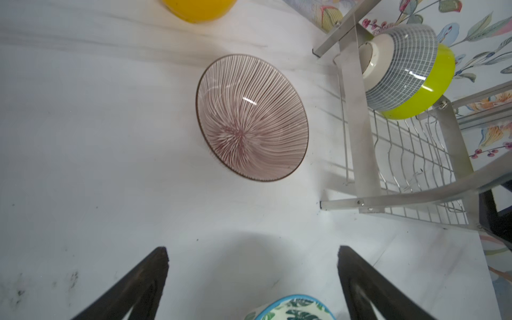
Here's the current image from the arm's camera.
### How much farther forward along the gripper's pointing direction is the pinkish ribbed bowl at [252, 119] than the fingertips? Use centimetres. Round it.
14 centimetres

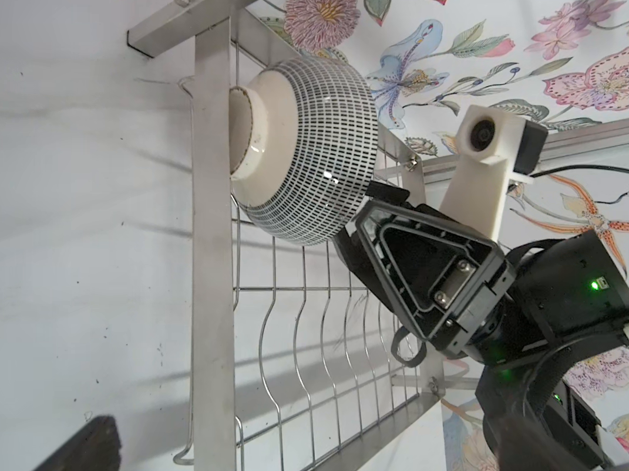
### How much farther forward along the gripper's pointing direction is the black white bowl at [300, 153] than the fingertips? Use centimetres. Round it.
14 centimetres

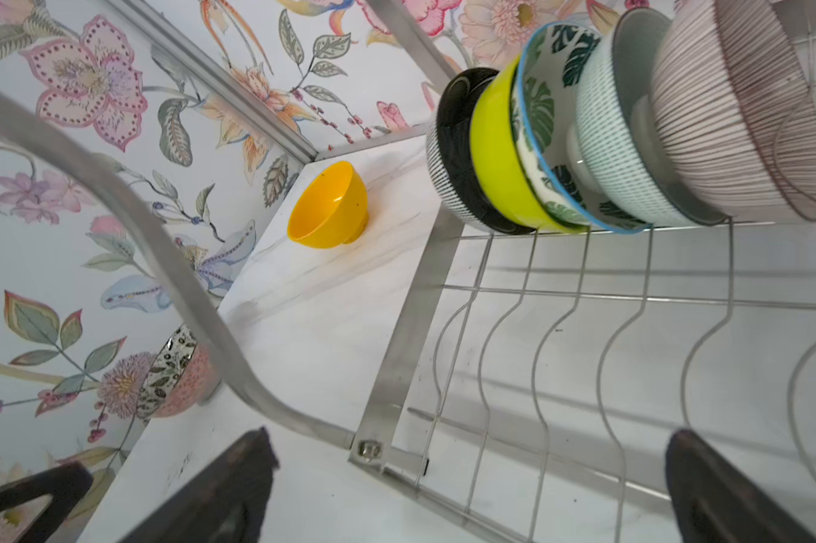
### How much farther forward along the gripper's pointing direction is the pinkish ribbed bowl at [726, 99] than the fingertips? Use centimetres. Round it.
9 centimetres

